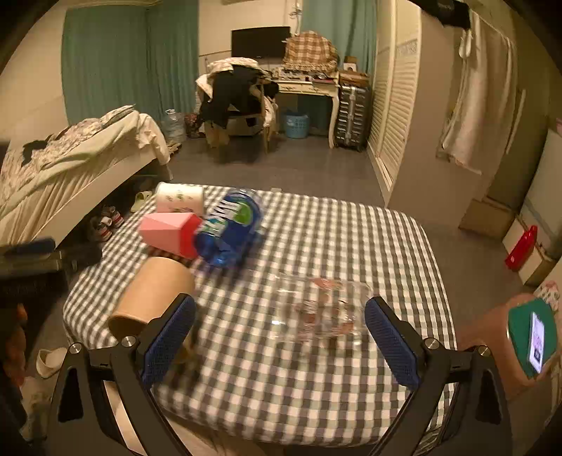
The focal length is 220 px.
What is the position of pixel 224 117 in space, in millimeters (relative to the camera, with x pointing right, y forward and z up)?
(-450, 1498, 937)

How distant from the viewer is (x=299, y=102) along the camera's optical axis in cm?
223.1

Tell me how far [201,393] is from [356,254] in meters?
0.280

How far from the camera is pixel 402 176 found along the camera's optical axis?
1090 mm

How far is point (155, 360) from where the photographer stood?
0.201 ft

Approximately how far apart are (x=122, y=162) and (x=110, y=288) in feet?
4.011

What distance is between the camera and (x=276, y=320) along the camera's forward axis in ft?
0.776

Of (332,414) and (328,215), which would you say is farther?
(328,215)

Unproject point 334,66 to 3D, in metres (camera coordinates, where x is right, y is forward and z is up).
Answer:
(0.577, 1.780, 1.853)

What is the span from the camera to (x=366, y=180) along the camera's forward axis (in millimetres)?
1633

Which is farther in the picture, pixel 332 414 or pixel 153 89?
pixel 153 89

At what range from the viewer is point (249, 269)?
0.291 metres

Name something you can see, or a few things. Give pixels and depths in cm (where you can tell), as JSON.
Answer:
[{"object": "blue-labelled water bottle", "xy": [232, 228]}, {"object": "brown paper cup", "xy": [151, 298], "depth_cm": 16.4}]

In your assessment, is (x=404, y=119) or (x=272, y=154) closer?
(x=404, y=119)

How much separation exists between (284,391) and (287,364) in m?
0.031

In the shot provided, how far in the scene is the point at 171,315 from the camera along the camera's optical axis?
0.083m

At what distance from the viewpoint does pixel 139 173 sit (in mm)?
1555

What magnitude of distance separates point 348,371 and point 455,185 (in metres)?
1.375
